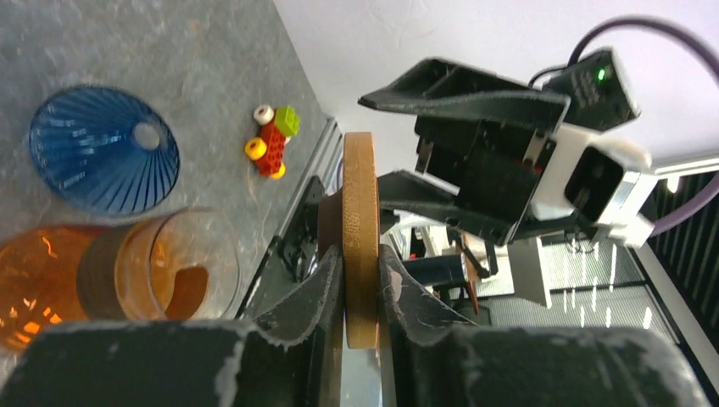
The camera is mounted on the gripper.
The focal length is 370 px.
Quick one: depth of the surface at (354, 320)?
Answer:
Approx. 13.1 cm
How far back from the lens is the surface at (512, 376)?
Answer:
Approx. 3.0 cm
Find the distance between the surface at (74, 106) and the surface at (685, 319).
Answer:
Approx. 515.7 cm
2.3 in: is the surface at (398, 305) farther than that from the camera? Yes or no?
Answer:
Yes
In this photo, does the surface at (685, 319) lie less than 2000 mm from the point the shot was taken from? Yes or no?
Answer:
No
